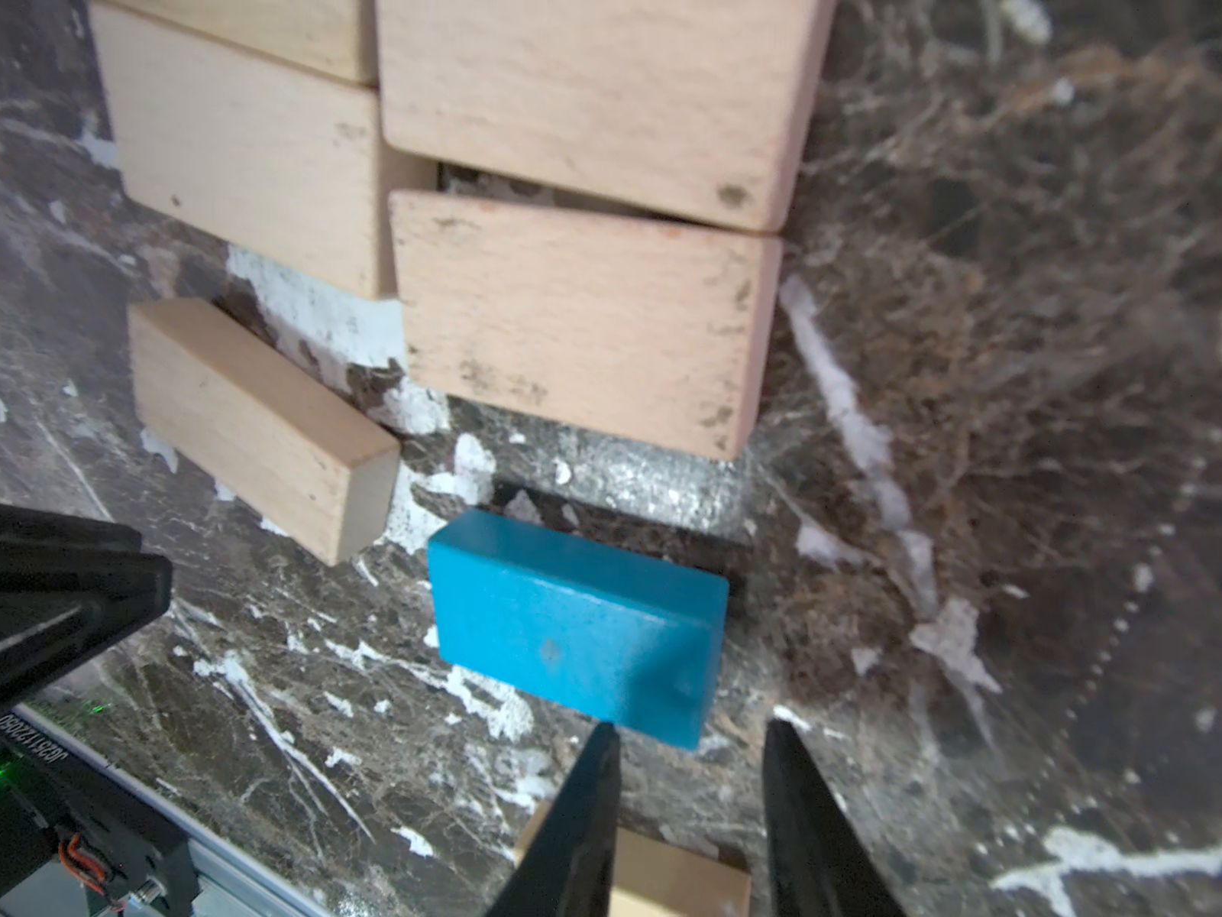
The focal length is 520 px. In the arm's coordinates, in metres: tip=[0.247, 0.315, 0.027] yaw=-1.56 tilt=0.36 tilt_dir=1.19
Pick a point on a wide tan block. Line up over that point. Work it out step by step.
Wide tan block: pixel (232, 406)
Spot straight below the gripper: (696, 740)
Error right in the picture ≈ -0.104 m
Error up in the picture ≈ 0.052 m
Picture right, in the arm's axes = (cos(yaw), sin(yaw)) = (cos(-1.56), sin(-1.56)) = (0.011, -1.000)
Picture up, in the arm's axes = (-sin(yaw), cos(yaw)) = (1.000, 0.011)
Move = error right × picture right + error up × picture up = -0.104 × (0.011, -1.000) + 0.052 × (1.000, 0.011) = (0.051, 0.105) m
Target = tip + move = (0.247, 0.315) + (0.051, 0.105) = (0.298, 0.420) m
Length of the move = √(0.051² + 0.105²) = 0.117 m
Lined up already (within 0.02 m)? 0.117 ≥ 0.02, so no
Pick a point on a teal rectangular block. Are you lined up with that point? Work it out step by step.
Teal rectangular block: pixel (583, 622)
Spot straight below the gripper: (696, 740)
Error right in the picture ≈ -0.023 m
Error up in the picture ≈ 0.020 m
Picture right, in the arm's axes = (cos(yaw), sin(yaw)) = (cos(-1.56), sin(-1.56)) = (0.011, -1.000)
Picture up, in the arm's axes = (-sin(yaw), cos(yaw)) = (1.000, 0.011)
Move = error right × picture right + error up × picture up = -0.023 × (0.011, -1.000) + 0.020 × (1.000, 0.011) = (0.020, 0.023) m
Target = tip + move = (0.247, 0.315) + (0.020, 0.023) = (0.267, 0.338) m
Length of the move = √(0.020² + 0.023²) = 0.030 m
Lined up (within 0.02 m)? 0.030 ≥ 0.02, so no
